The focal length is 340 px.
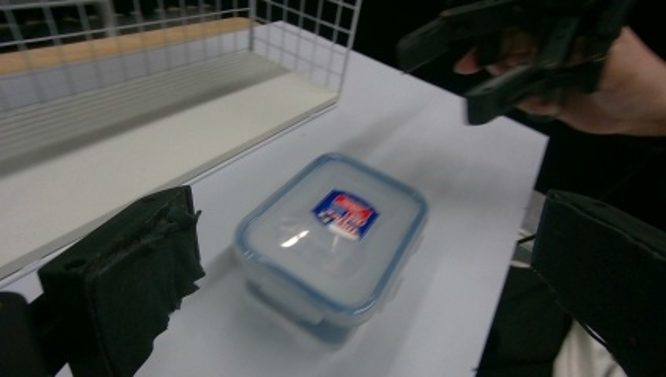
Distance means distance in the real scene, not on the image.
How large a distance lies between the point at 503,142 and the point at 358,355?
35.9 cm

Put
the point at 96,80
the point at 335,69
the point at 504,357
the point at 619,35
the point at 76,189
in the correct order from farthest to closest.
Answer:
the point at 335,69, the point at 96,80, the point at 504,357, the point at 76,189, the point at 619,35

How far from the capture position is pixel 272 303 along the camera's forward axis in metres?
0.217

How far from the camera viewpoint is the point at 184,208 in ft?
0.282

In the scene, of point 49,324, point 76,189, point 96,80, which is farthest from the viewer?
point 96,80

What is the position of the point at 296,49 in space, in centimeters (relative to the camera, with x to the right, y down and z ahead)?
(-5.4, -21.4, 52.5)

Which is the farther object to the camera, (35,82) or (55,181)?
(35,82)

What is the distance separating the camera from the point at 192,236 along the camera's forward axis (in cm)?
8.5

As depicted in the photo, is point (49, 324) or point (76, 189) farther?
point (76, 189)

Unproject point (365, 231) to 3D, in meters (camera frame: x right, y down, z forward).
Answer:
(0.021, 0.027, 0.210)

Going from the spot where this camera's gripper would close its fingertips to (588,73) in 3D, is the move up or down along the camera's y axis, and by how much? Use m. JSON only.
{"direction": "up", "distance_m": 0.070}

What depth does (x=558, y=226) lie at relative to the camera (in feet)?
0.270

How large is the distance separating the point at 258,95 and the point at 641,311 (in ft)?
1.228

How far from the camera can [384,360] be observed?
203 millimetres

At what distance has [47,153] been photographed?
0.848 ft

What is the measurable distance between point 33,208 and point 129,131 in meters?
0.100

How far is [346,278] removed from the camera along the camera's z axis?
0.183 meters

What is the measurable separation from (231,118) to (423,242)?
0.218 metres

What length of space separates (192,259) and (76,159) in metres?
0.242

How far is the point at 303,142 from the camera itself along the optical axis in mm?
359

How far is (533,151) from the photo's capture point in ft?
1.447

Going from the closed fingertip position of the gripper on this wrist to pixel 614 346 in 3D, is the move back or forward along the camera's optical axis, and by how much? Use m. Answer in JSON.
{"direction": "back", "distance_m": 0.044}

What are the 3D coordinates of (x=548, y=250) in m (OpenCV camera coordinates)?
(0.055, 0.016, 0.085)

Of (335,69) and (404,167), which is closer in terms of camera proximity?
(404,167)

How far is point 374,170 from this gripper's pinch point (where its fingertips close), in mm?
147

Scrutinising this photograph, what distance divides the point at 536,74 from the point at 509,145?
28.3 centimetres

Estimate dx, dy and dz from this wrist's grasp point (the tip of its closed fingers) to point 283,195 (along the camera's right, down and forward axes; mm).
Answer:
(-42, -2, 110)
